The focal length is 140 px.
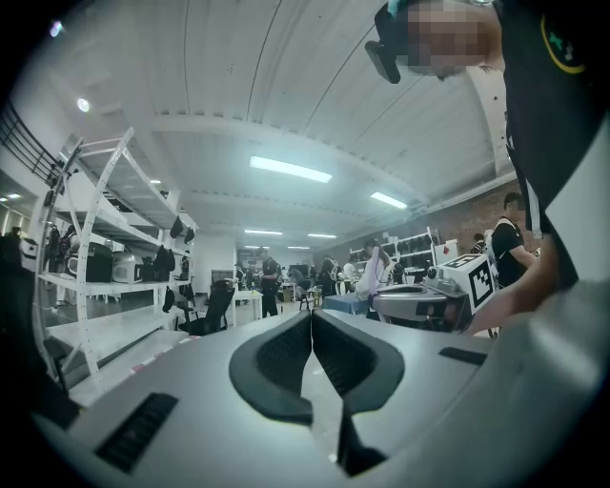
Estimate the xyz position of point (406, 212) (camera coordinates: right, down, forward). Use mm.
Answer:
(2799, -849, 3544)

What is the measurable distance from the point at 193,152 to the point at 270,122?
4.204ft

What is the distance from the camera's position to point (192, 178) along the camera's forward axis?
2.19 meters

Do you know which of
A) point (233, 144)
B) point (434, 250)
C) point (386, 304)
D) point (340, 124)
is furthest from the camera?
point (434, 250)

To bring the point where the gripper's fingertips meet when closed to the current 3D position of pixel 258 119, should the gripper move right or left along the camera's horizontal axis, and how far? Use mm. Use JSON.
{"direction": "left", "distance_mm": 578}

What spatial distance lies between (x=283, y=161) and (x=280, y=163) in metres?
0.04

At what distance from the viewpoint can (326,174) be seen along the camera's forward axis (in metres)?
1.96

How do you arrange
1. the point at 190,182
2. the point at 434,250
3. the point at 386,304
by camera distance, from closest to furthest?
1. the point at 386,304
2. the point at 190,182
3. the point at 434,250

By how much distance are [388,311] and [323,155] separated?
7.083 ft

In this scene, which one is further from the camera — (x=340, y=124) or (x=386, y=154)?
(x=386, y=154)

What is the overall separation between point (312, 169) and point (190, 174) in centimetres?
224.1

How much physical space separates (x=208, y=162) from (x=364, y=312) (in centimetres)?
312.3

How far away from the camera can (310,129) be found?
1.54 meters

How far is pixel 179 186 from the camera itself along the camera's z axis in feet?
6.81

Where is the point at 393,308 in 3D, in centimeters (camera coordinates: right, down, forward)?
(10.8, 8.3, 15.5)

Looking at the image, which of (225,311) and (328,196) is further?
(328,196)

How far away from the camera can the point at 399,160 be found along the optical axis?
2.01 meters

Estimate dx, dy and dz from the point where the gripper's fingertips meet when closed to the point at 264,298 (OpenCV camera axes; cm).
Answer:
(-87.4, 110.4, 264.7)

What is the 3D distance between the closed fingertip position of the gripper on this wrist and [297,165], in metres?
1.96

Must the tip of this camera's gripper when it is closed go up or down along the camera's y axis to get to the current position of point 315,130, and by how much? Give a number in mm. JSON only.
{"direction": "up", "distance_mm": 1482}

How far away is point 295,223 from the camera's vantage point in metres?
4.85

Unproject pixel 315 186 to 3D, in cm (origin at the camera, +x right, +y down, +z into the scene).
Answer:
(18.3, -115.0, 284.1)

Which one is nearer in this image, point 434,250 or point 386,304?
point 386,304

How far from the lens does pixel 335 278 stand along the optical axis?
3105 millimetres

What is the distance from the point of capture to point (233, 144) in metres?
1.65

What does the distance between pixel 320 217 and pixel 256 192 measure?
209.4 cm

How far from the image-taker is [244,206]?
3177mm
